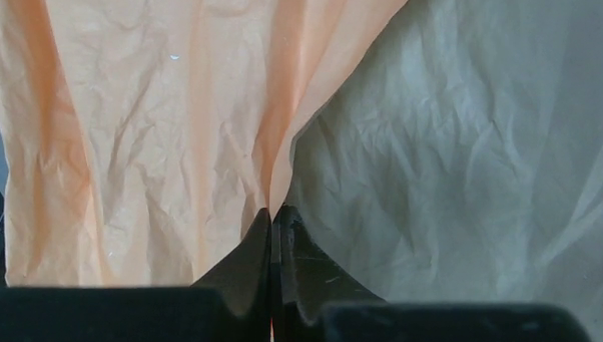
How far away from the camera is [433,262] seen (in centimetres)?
14.2

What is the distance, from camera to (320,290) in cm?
8.0

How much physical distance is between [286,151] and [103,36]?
0.083 m

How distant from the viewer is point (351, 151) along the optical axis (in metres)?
0.156

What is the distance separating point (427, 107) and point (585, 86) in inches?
1.68

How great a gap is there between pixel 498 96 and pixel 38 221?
0.177 metres

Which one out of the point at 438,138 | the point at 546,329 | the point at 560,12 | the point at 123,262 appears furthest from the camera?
the point at 123,262

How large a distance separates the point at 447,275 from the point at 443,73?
2.49 inches

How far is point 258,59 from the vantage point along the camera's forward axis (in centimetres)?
13.8

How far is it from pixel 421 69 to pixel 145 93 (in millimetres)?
97

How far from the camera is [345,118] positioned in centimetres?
15.7

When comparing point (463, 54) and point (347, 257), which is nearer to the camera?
point (463, 54)

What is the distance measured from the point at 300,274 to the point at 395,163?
0.232 feet

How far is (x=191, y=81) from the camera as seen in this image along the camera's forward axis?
14.8 cm

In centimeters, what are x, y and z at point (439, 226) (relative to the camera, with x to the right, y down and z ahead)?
(4.3, 1.7, 14.0)

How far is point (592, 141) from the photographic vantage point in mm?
115

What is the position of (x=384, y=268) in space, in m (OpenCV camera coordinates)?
(0.028, 0.033, 0.149)

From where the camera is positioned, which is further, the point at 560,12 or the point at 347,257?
the point at 347,257

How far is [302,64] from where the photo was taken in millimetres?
141

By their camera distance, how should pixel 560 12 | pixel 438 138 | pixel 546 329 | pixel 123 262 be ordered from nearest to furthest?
pixel 546 329 < pixel 560 12 < pixel 438 138 < pixel 123 262

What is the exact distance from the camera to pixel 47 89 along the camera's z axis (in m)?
0.171

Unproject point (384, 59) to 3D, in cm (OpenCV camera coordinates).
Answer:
(2.8, -3.8, 14.8)
